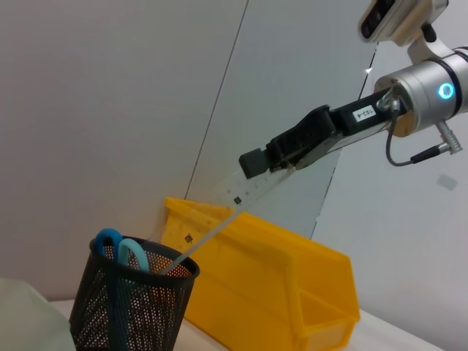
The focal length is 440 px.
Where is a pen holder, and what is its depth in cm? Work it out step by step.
Pixel: (129, 308)
Endpoints: (80, 286), (183, 315)
Apparent size = √((183 - 80)² + (315 - 286)²) = 107 px
Actual size ≈ 7.5 cm
Distance = focal length × actual size / apparent size = 440 × 7.5 / 107 = 30.8 cm
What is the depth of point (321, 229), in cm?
87.8
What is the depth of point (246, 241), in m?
0.45
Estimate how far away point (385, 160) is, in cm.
83.1
